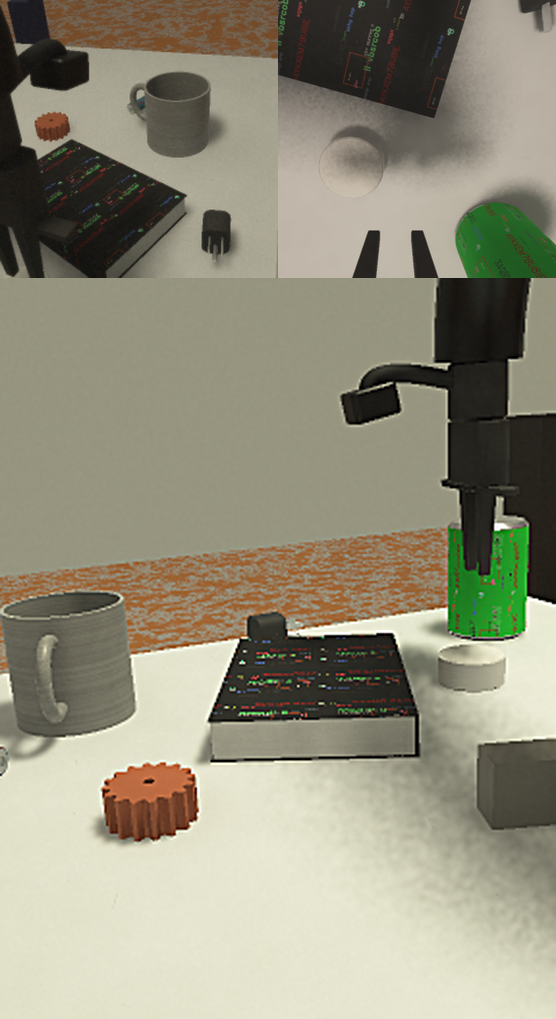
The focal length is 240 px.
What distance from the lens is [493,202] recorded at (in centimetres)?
22.7

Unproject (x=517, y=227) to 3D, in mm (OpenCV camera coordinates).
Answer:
(77, 68, 188)

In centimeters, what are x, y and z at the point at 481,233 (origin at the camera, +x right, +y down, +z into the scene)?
(5.2, 7.6, 19.5)

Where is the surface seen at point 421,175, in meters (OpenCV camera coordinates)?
(0.004, 0.034, 0.220)

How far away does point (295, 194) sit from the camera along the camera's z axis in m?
0.212

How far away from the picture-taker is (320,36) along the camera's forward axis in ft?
0.524

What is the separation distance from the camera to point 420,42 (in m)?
0.167

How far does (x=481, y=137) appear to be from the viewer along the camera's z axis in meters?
0.217

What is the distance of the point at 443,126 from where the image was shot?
21.1cm

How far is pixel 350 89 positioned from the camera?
0.555ft

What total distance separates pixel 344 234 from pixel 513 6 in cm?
25.0

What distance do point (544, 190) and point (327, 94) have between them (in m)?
0.218

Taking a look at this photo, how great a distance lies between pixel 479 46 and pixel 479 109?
0.173 feet

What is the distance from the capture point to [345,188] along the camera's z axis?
0.626 ft

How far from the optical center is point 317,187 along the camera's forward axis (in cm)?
21.3
